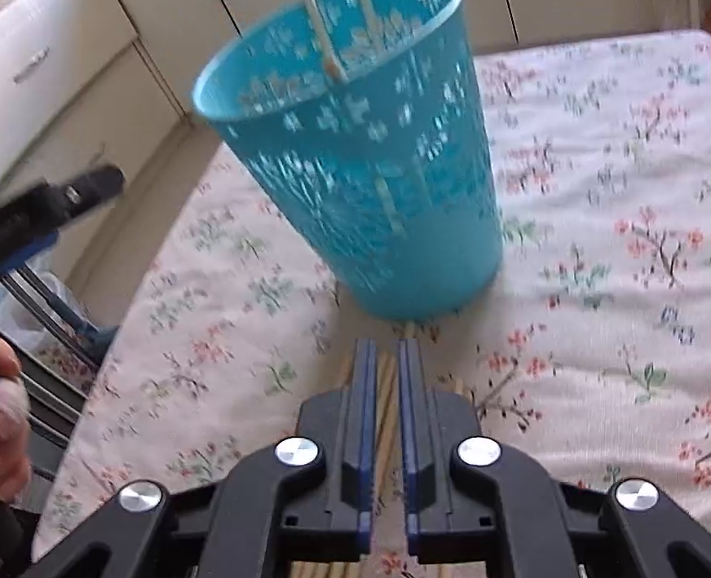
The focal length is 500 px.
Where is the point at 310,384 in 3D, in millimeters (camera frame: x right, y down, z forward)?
(-26, 55, 283)

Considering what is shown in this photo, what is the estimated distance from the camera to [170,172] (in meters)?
1.484

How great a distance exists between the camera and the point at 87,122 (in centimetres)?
121.4

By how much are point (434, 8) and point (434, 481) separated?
221mm

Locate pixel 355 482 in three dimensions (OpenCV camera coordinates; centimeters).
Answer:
(0.0, 3.4, 8.2)

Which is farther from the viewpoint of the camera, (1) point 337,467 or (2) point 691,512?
(2) point 691,512

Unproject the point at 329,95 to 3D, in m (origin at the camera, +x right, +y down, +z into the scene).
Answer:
(-0.009, -0.065, 0.160)

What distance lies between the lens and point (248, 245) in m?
0.381

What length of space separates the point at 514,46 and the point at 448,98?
1086 millimetres

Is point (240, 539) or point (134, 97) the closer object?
point (240, 539)

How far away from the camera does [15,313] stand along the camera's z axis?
822mm

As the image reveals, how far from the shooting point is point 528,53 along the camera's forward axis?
1.303 ft

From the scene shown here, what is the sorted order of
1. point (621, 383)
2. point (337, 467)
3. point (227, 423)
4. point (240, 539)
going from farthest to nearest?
1. point (227, 423)
2. point (621, 383)
3. point (337, 467)
4. point (240, 539)

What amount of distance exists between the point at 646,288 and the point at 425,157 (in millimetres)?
140

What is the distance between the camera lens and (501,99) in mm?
374

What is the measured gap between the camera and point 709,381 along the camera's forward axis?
18.6cm

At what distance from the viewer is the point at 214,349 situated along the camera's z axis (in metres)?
0.328

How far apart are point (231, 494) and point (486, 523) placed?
41 millimetres

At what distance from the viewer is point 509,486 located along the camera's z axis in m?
0.074

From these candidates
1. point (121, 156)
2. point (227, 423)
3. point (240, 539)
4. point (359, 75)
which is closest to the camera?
point (240, 539)

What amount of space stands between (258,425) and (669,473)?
21.4 cm

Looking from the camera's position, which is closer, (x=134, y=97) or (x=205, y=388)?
(x=205, y=388)

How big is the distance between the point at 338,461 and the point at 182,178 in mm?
1485
